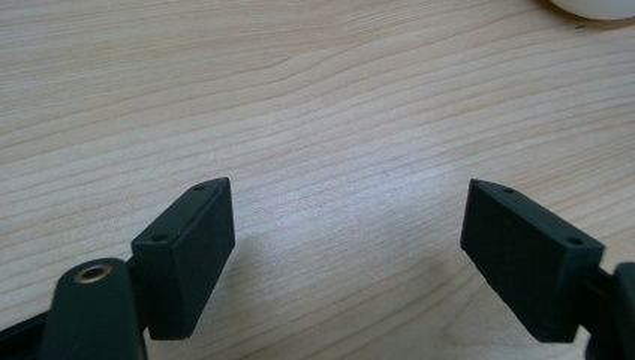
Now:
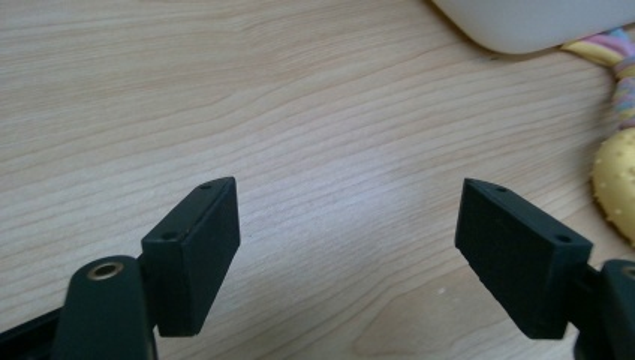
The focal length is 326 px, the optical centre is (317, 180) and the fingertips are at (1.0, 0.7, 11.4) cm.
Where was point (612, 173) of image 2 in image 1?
out of view
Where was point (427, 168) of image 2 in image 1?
[514, 141]
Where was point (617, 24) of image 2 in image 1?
out of view
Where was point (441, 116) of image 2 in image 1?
[524, 86]
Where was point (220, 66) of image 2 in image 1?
[279, 28]
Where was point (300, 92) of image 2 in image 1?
[366, 56]
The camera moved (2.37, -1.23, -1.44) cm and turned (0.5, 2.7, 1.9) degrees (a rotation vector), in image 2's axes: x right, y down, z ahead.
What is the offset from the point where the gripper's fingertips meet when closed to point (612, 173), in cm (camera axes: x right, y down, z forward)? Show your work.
Match in image 1: out of view, so can't triangulate
Estimated depth ≈ 13.8 cm
Right of the camera = (x − centre x) × depth / focal length = (612 − 317) × 13.8 / 326 = 12.5 cm
Down from the camera = (y − centre y) × depth / focal length = (173 − 180) × 13.8 / 326 = -0.3 cm
From the fingertips = (right, down, depth) − fingertips = (12.5, -0.3, 13.8) − (1.0, 0.7, 11.4) = (11.5, -1.0, 2.4) cm
If I closed now, would that point be between the fingertips? no
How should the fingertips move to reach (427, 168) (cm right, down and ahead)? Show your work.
Match in image 1: (514, 141)
Lens distortion: small
Without the rotation = (514, 141) rotated by (-0.5, -2.7, -1.9) degrees = (492, 139)
Parallax in x = 492 − 427 = 65 px
Pixels from centre = 492 − 317 = 175 px
Depth = (focal length × move right − pixels from centre × move ahead) / parallax = (326 × 2.37 − 175 × (-1.44)) / 65 = (772.62 − (-252)) / 65 = 1024.62 / 65 = 15.8 cm
Right of the camera = (x − centre x) × depth / focal length = (427 − 317) × 15.8 / 326 = 5.3 cm
Down from the camera = (y − centre y) × depth / focal length = (168 − 180) × 15.8 / 326 = -0.6 cm
From the fingertips = (right, down, depth) − fingertips = (5.3, -0.6, 15.8) − (1.0, 0.7, 11.4) = (4.3, -1.3, 4.4) cm
If I closed now, would that point be between the fingertips? no
